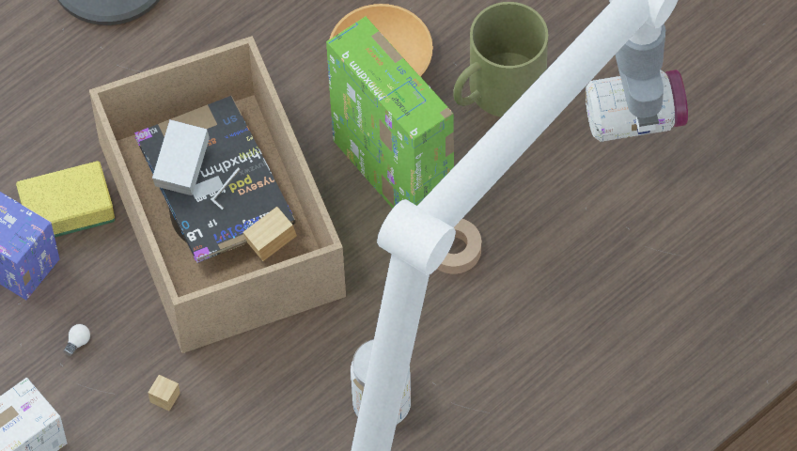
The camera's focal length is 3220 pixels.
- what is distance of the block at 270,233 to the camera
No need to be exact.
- 3.7 metres
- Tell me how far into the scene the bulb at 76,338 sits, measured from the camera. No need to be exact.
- 3.7 metres
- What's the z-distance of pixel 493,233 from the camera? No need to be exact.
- 3.7 metres
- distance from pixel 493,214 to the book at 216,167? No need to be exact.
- 0.3 metres
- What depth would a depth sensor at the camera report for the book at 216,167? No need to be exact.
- 3.7 metres
